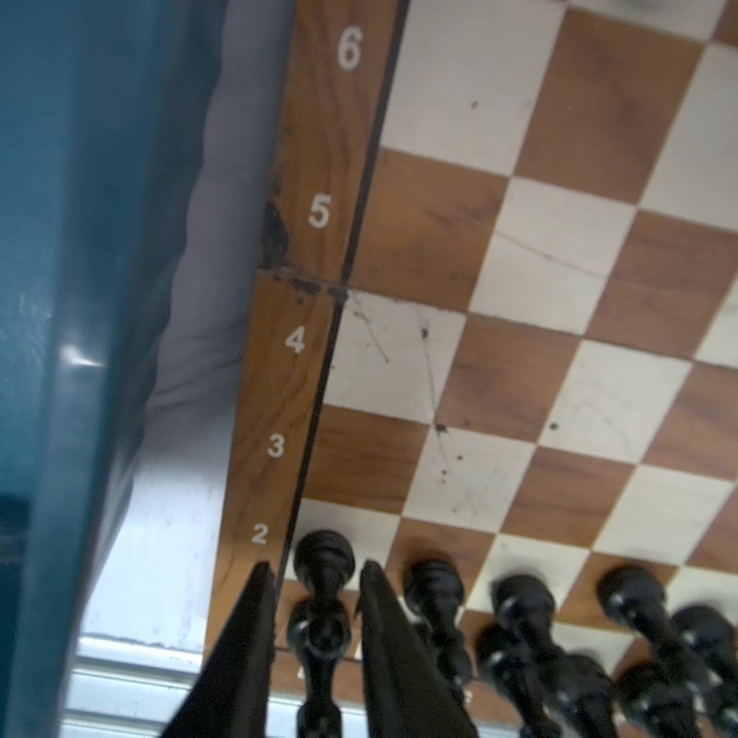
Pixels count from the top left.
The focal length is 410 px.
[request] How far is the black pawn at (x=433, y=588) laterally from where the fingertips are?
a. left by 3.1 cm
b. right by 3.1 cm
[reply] b.
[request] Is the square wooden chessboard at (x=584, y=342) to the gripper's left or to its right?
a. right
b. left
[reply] a.
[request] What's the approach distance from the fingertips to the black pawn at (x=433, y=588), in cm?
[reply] 0.6 cm.
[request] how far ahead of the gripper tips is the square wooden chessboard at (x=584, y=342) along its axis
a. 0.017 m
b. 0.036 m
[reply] a.
